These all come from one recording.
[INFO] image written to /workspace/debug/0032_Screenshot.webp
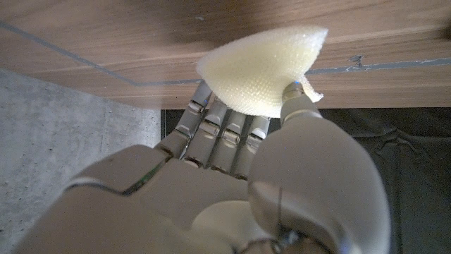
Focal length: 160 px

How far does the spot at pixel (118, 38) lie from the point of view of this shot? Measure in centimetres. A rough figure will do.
20 cm

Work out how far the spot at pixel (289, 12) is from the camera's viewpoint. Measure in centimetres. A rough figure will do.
15 cm

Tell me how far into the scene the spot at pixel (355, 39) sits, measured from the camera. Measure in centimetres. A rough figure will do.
18 cm

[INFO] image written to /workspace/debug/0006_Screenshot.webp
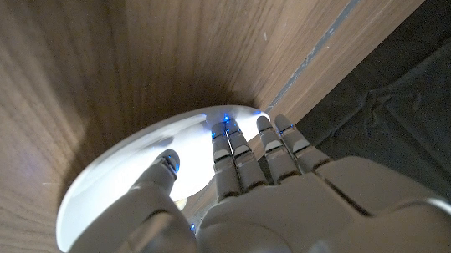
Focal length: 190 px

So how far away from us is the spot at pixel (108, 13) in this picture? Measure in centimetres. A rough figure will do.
6 cm

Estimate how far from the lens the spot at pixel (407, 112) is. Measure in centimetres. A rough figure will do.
36 cm

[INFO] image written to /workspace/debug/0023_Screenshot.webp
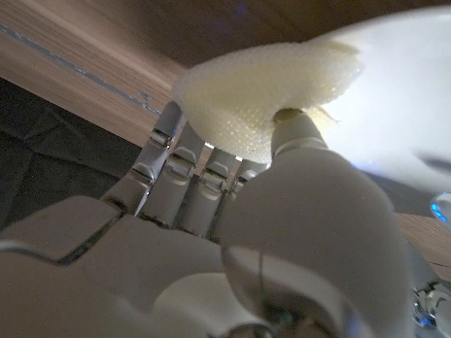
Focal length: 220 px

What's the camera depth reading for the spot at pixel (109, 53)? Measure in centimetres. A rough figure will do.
13 cm

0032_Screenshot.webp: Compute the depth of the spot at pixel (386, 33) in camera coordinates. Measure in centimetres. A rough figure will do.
17 cm

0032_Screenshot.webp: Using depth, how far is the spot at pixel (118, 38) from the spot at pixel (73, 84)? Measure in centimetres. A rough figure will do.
31 cm

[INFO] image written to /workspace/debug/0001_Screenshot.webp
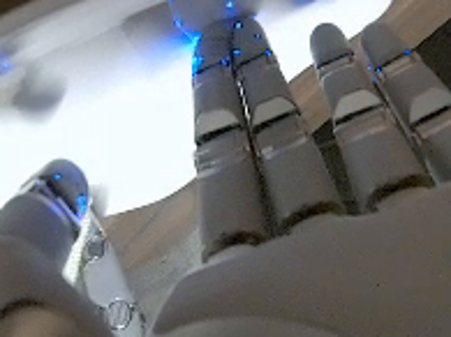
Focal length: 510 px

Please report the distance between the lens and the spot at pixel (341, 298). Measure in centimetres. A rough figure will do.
6 cm

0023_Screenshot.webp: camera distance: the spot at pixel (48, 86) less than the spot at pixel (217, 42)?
Nope

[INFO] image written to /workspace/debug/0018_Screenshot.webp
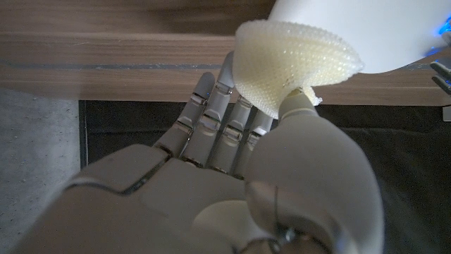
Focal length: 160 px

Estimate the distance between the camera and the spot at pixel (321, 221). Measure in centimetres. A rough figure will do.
4 cm

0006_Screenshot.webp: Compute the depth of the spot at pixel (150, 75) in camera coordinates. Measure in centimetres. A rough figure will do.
9 cm

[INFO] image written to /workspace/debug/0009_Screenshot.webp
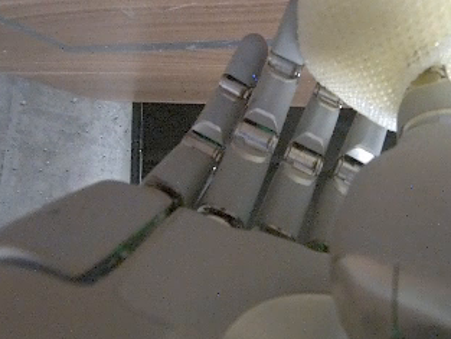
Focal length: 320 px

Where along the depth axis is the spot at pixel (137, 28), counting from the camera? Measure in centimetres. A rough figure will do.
31 cm

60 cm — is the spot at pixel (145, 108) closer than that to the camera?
Nope

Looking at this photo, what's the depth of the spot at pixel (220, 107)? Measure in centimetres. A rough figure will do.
12 cm

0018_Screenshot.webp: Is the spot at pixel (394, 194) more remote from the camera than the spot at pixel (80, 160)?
Nope

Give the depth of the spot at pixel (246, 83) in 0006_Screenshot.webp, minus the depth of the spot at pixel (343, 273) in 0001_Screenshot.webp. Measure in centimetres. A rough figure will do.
8 cm

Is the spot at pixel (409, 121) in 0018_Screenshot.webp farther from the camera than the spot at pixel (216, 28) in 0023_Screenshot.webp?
Yep

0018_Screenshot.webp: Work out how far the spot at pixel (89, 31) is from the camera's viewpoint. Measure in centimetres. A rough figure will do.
19 cm

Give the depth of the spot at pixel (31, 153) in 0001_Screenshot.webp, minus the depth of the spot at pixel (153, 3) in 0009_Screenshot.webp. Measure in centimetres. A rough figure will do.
-12 cm

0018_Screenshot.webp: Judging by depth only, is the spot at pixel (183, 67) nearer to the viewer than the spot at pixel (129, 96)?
Yep

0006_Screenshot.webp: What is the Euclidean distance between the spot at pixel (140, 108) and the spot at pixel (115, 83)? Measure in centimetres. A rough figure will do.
2 cm

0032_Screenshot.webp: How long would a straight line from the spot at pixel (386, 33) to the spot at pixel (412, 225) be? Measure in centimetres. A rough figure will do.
50 cm

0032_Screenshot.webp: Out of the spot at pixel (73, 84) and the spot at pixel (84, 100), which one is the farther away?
The spot at pixel (84, 100)

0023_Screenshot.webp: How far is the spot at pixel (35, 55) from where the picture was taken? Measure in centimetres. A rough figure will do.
16 cm

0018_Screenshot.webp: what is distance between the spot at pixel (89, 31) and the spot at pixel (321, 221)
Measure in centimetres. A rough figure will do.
28 cm

